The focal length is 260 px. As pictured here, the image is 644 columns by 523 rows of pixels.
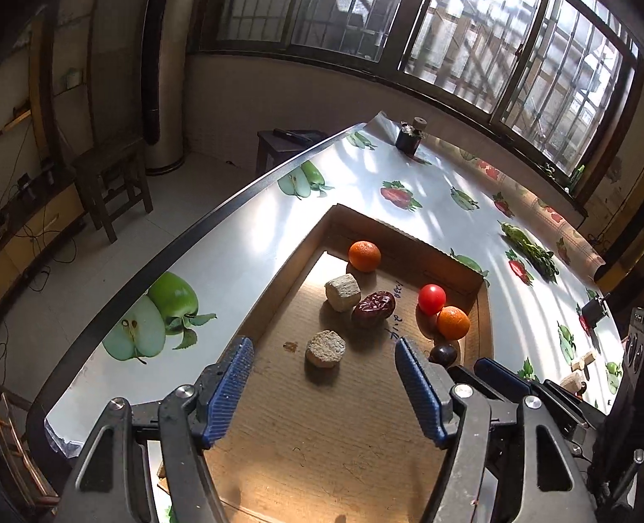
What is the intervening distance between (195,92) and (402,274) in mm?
1858

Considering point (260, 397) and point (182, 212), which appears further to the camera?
point (182, 212)

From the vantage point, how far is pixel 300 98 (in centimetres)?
119.2

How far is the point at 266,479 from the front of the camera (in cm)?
12.2

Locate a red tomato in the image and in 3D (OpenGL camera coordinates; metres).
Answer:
(431, 298), at (0.107, -0.036, -0.233)

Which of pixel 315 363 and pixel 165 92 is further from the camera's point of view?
pixel 165 92

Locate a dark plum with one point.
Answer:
(443, 354)

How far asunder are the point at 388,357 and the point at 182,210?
1443 millimetres

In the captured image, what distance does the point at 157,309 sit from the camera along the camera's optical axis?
171 millimetres

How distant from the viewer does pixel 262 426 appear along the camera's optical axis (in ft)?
0.49

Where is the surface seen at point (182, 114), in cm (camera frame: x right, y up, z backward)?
(-103.6, 110.9, -148.2)

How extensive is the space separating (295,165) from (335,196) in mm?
72

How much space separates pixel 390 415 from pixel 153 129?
71.61 inches

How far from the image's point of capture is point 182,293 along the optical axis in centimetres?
18.9

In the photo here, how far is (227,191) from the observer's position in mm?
1492

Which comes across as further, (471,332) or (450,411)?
(471,332)

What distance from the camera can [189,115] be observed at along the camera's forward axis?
1.47m

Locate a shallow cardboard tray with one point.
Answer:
[407, 240]

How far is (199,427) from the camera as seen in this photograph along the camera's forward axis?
0.06 meters

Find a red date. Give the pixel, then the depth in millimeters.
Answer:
[374,309], 207 millimeters

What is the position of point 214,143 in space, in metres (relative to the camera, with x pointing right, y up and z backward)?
(-0.766, 0.849, -1.587)
